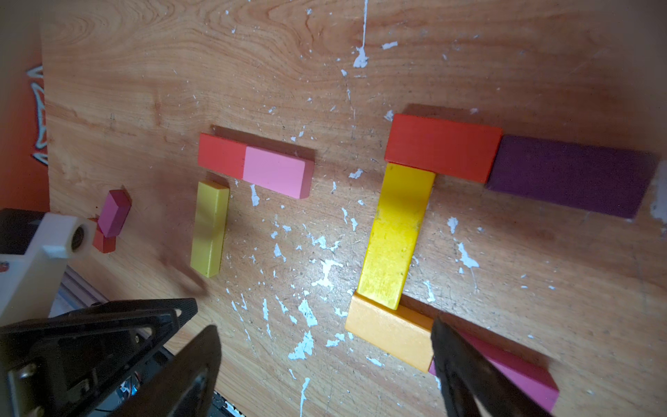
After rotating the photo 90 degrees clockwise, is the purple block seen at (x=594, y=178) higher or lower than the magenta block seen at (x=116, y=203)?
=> Lower.
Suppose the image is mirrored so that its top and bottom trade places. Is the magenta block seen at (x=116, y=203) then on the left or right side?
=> Left.
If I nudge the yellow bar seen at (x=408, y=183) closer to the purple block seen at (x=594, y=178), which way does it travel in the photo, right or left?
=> Right.
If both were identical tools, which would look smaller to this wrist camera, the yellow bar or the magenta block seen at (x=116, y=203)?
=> The magenta block.
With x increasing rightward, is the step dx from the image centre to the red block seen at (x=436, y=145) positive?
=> Yes.
